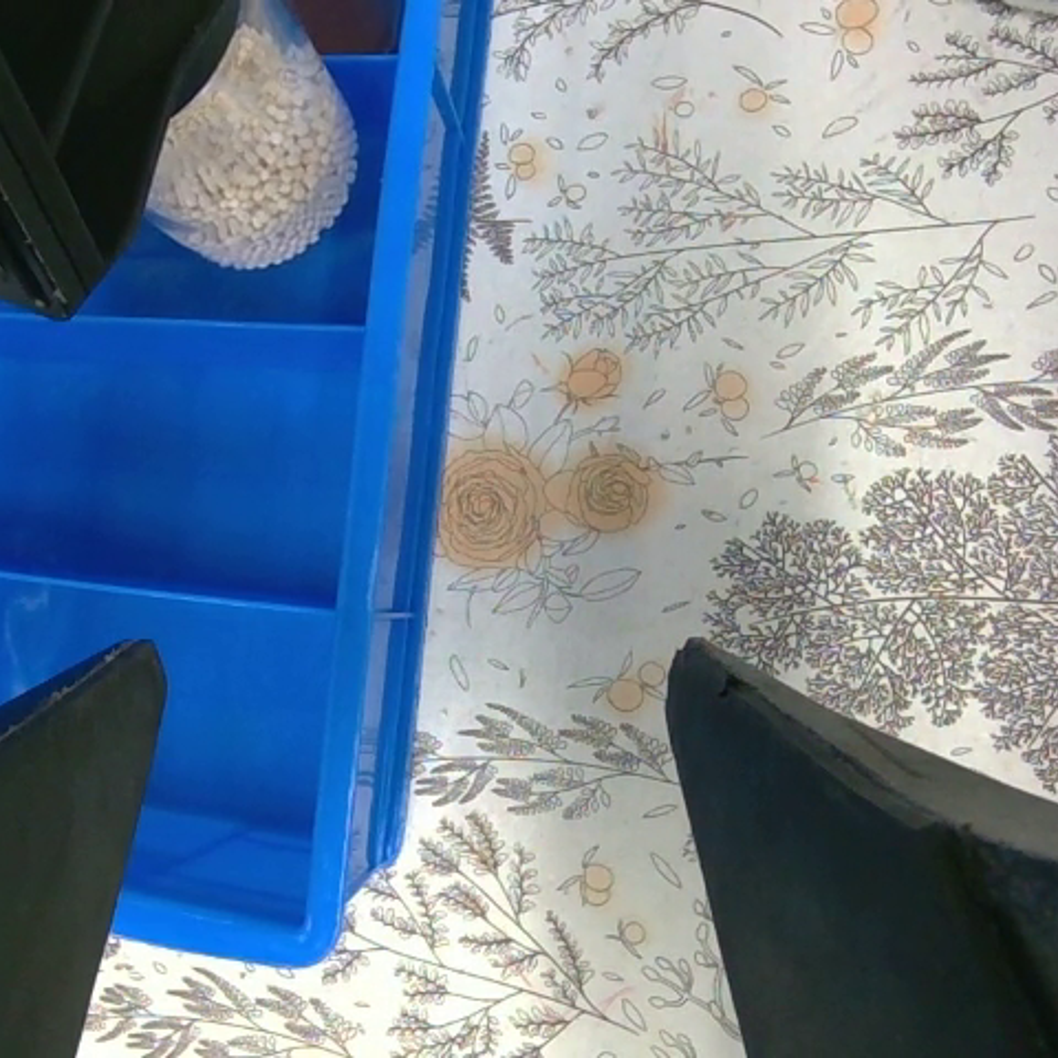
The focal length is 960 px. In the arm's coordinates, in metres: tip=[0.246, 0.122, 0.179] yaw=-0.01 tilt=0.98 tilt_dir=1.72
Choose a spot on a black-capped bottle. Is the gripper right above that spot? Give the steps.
Black-capped bottle: pixel (256, 144)
Going straight down, the gripper lands at: (535, 639)
Gap right in the image ≈ -0.051 m
Gap up in the image ≈ 0.119 m
Image right, in the arm's axes = (cos(yaw), sin(yaw)) = (cos(-0.01), sin(-0.01)) = (1.000, -0.010)
Image up, in the arm's axes = (-sin(yaw), cos(yaw)) = (0.010, 1.000)
Move = gap right * image right + gap up * image up = -0.051 * (1.000, -0.010) + 0.119 * (0.010, 1.000) = (-0.050, 0.120) m
Target = tip + move = (0.246, 0.122) + (-0.050, 0.120) = (0.196, 0.242) m
Length of the move = sqrt((-0.050)^2 + 0.120^2) = 0.130 m
Lined up (within 0.02 m)? 0.130 >= 0.02, so no
